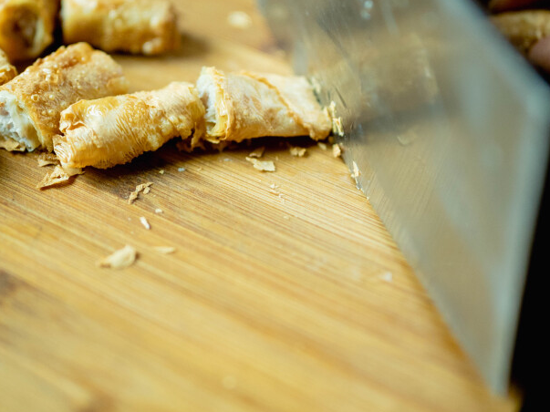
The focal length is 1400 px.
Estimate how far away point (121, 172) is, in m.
0.45
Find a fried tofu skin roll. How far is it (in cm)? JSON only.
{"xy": [128, 125], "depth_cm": 44.4}
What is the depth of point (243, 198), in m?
0.44
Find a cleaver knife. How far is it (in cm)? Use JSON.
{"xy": [411, 89], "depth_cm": 39.5}
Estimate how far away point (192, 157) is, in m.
0.46
